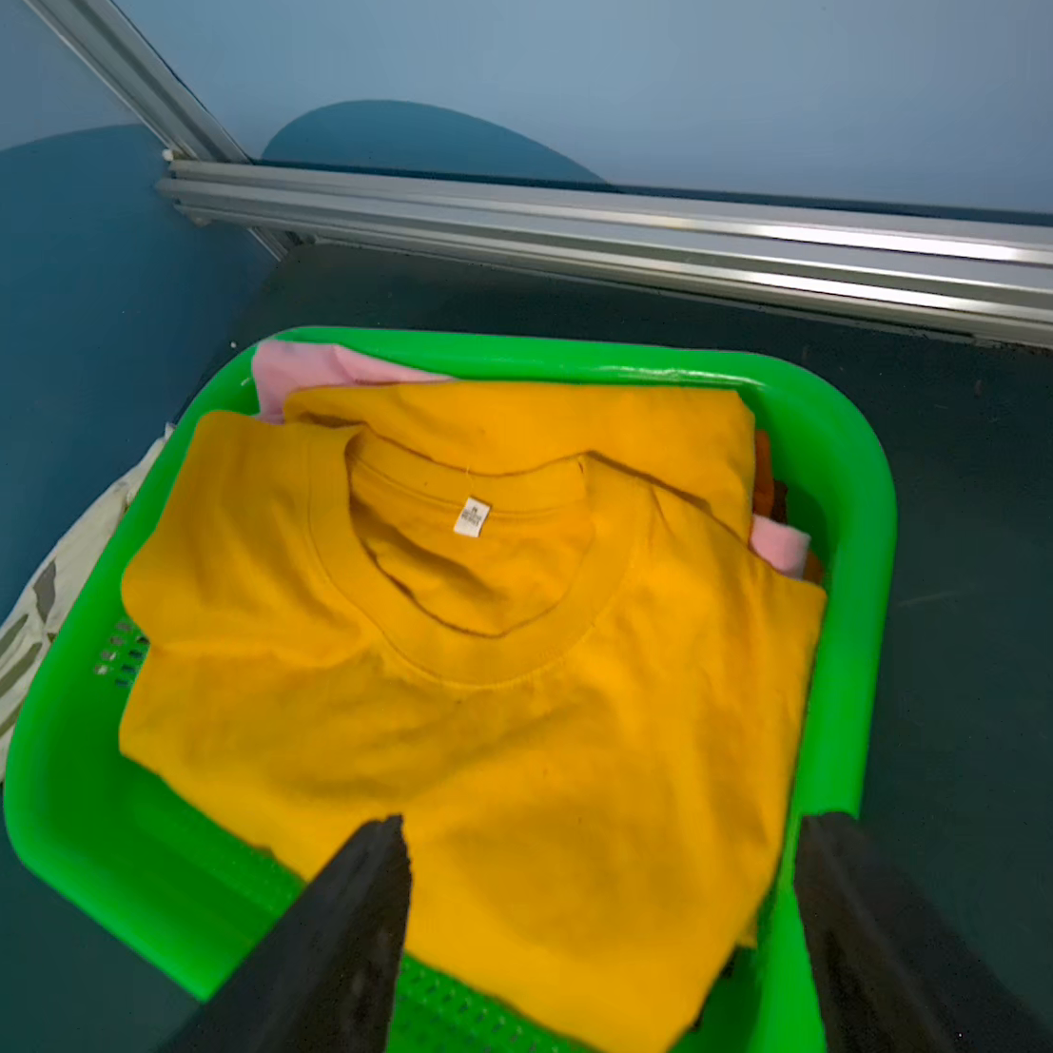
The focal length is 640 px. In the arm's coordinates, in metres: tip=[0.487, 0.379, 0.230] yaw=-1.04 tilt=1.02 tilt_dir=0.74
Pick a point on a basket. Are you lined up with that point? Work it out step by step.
Basket: pixel (129, 852)
Spot straight below the gripper: (719, 897)
Error right in the image ≈ -0.255 m
Error up in the image ≈ 0.015 m
Image right, in the arm's axes = (cos(yaw), sin(yaw)) = (cos(-1.04), sin(-1.04)) = (0.506, -0.862)
Image up, in the arm's axes = (-sin(yaw), cos(yaw)) = (0.862, 0.506)
Move = error right × image right + error up × image up = -0.255 × (0.506, -0.862) + 0.015 × (0.862, 0.506) = (-0.116, 0.227) m
Target = tip + move = (0.487, 0.379) + (-0.116, 0.227) = (0.371, 0.606) m
Distance to move = √((-0.116)² + 0.227²) = 0.255 m
Lined up (within 0.02 m)? 0.255 ≥ 0.02, so no
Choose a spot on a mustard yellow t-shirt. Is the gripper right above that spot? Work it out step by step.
Mustard yellow t-shirt: pixel (542, 686)
Spot straight below the gripper: (719, 897)
Error right in the image ≈ -0.067 m
Error up in the image ≈ 0.070 m
Image right, in the arm's axes = (cos(yaw), sin(yaw)) = (cos(-1.04), sin(-1.04)) = (0.506, -0.862)
Image up, in the arm's axes = (-sin(yaw), cos(yaw)) = (0.862, 0.506)
Move = error right × image right + error up × image up = -0.067 × (0.506, -0.862) + 0.070 × (0.862, 0.506) = (0.026, 0.093) m
Target = tip + move = (0.487, 0.379) + (0.026, 0.093) = (0.513, 0.472) m
Distance to move = √(0.026² + 0.093²) = 0.097 m
Lined up (within 0.02 m)? 0.097 ≥ 0.02, so no
